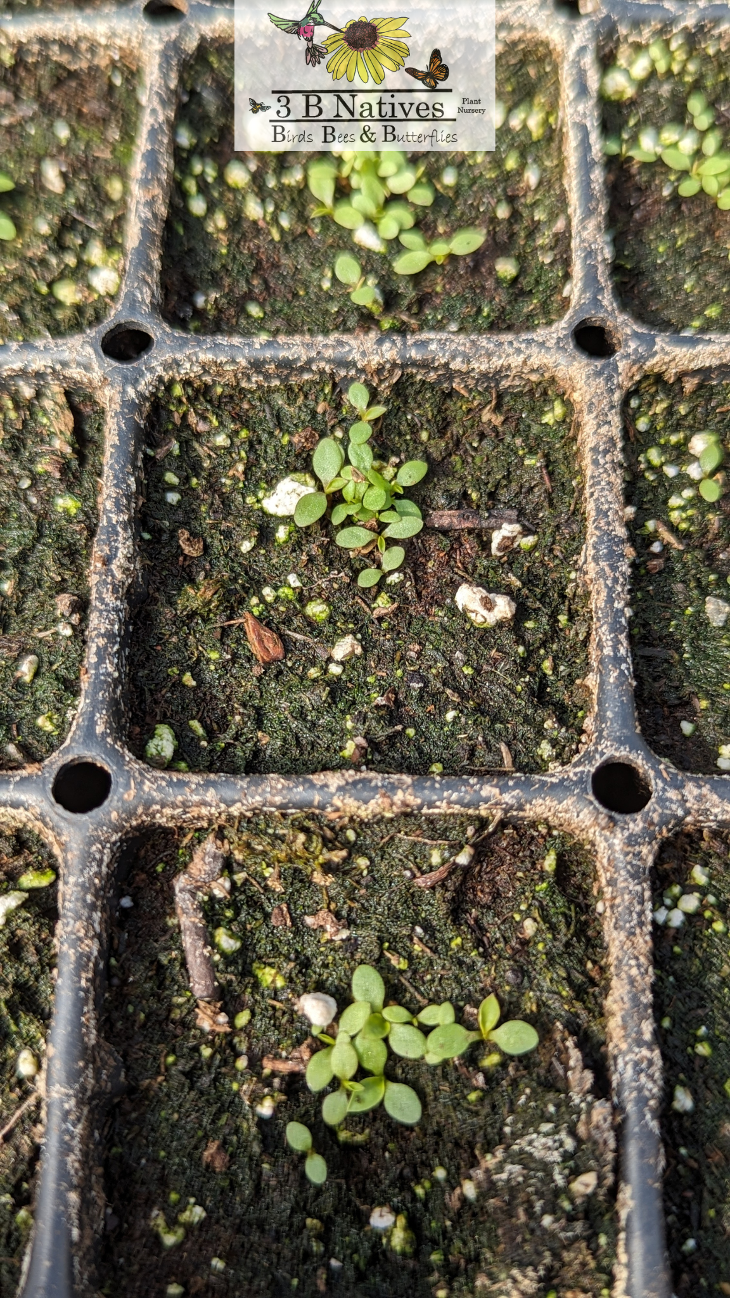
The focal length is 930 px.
Along the camera's viewing axis, the twig on soil near (x=194, y=915) is 7.6 centimeters out.
Looking through the camera, the soil-filled cell near (x=312, y=601) is about 8.4 centimeters away.
The camera is separated from the green seedling near (x=364, y=492) by 8.4 centimeters.
